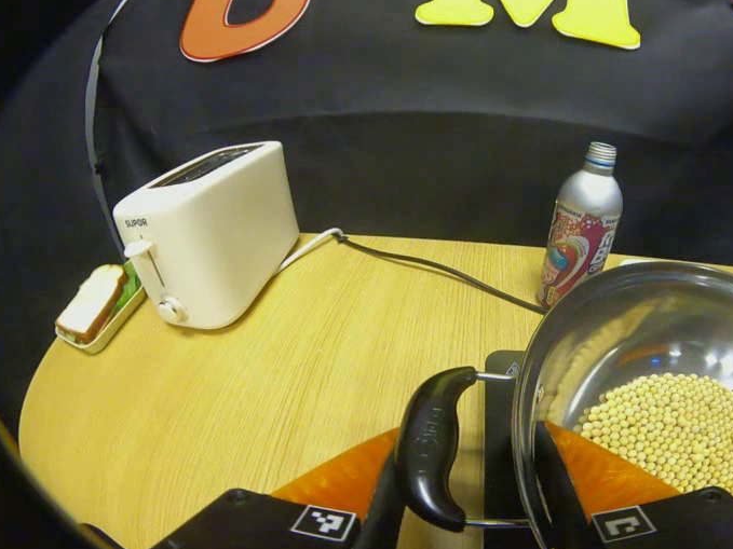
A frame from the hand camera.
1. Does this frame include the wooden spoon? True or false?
false
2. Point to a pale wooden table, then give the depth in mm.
(250, 378), 270mm
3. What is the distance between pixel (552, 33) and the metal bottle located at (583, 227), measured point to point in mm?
384
